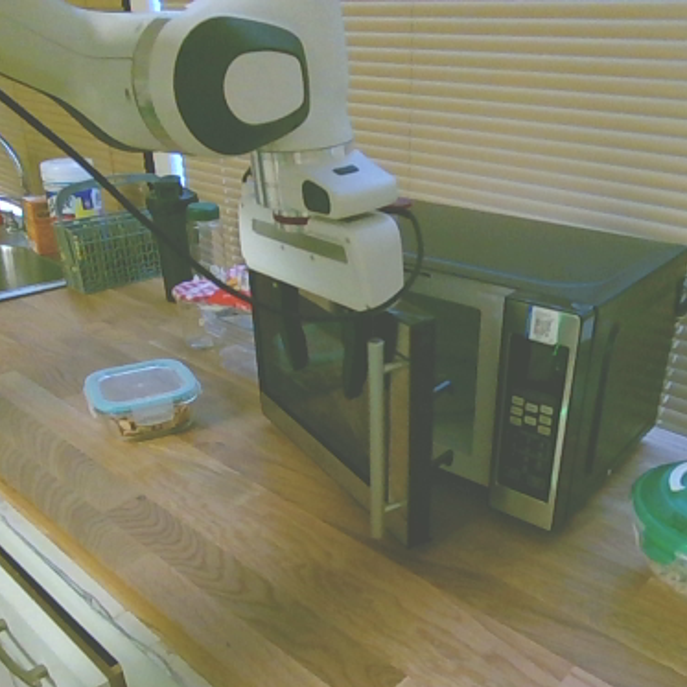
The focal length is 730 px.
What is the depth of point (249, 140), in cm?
51.3
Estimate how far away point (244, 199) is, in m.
0.68
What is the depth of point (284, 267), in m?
0.67
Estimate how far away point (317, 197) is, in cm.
57.0
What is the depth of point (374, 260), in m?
0.58
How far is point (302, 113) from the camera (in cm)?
53.4
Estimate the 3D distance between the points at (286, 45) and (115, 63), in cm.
12.2
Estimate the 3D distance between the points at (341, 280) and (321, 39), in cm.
17.9
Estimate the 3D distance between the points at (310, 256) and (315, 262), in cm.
0.8
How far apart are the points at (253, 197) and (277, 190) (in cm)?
8.5
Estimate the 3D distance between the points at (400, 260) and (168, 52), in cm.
22.1
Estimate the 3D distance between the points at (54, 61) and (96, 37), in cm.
3.7
